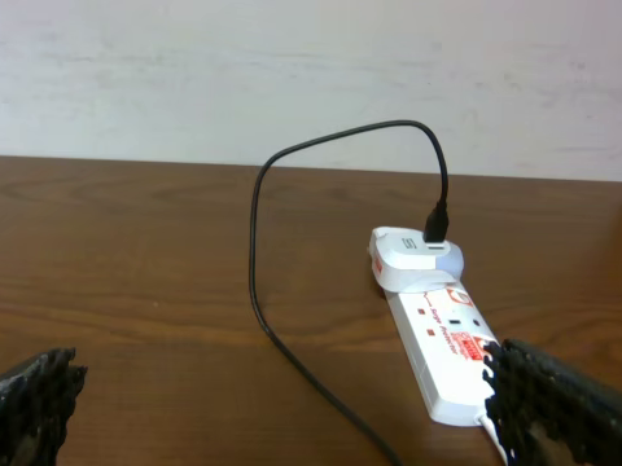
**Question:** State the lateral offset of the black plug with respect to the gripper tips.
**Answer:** right 13.4 cm

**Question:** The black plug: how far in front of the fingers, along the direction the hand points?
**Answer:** 24.7 cm

